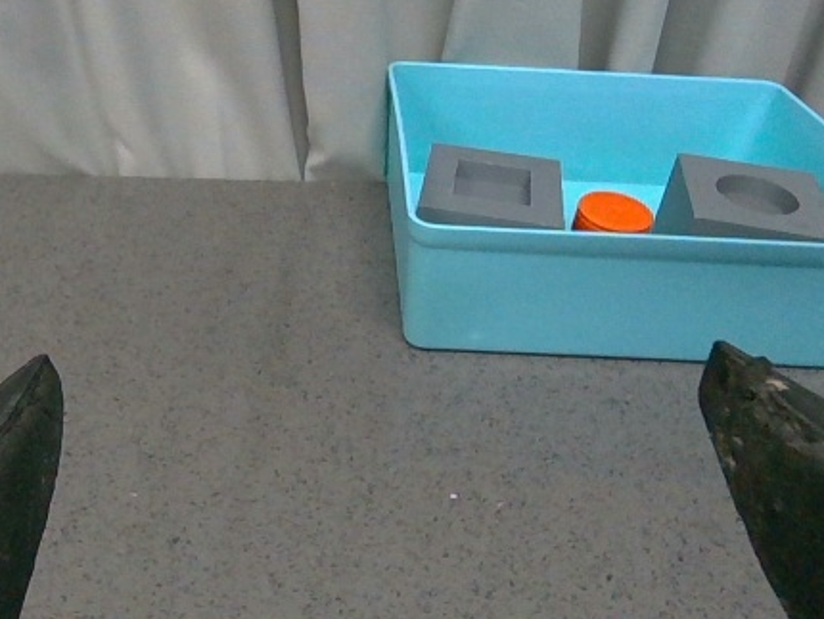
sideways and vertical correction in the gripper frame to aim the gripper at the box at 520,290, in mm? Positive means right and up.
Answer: (120, -187)
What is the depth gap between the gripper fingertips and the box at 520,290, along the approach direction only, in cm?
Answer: 29.5
